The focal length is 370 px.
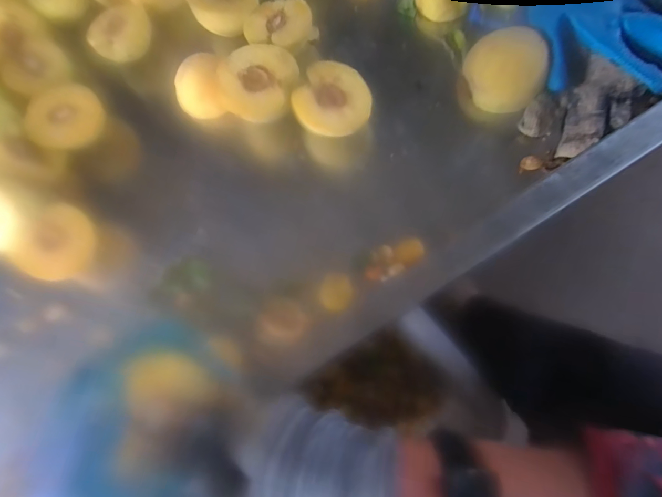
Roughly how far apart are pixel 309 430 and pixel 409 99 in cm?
30.3

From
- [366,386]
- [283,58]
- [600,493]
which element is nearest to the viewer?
[600,493]

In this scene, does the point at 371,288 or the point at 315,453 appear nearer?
the point at 315,453

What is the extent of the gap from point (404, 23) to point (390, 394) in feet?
1.667

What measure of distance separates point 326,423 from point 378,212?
0.188m

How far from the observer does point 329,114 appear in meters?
0.325

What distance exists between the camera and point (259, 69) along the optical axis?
33.5cm

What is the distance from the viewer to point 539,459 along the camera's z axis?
0.603 ft

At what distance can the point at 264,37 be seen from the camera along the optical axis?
0.353 meters

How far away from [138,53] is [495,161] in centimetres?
38.4

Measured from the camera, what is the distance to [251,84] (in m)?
0.335

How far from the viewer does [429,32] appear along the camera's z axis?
369 mm

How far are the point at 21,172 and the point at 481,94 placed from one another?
0.435 meters

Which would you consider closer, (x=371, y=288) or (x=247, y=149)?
(x=371, y=288)

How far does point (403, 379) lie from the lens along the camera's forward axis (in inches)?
22.95

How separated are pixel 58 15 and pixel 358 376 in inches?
24.02

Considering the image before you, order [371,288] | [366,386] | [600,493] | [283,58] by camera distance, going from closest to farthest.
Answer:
[600,493] → [371,288] → [283,58] → [366,386]

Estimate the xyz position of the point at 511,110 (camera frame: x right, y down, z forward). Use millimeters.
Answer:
(164, -125, 334)

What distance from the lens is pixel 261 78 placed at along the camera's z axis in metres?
0.335

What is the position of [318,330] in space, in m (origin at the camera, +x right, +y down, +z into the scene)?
(-0.010, 0.064, 0.282)

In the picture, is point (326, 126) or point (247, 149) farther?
point (247, 149)

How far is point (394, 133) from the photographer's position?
0.348m

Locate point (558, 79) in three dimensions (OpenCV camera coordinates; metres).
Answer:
(0.198, -0.147, 0.322)
